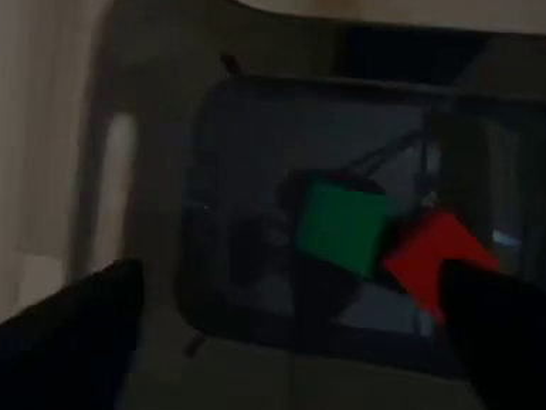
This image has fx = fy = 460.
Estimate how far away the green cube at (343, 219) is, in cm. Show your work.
True size ≈ 2.9 cm
Edge pixels: (331, 261), (352, 190)
Apparent size = √((352 - 331)² + (261 - 190)²) = 74 px
Depth = focal length · true size / apparent size = 460 · 2.9 / 74 = 18.0 cm
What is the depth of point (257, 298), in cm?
20.7
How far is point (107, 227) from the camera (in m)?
0.155
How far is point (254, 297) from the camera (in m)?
0.207
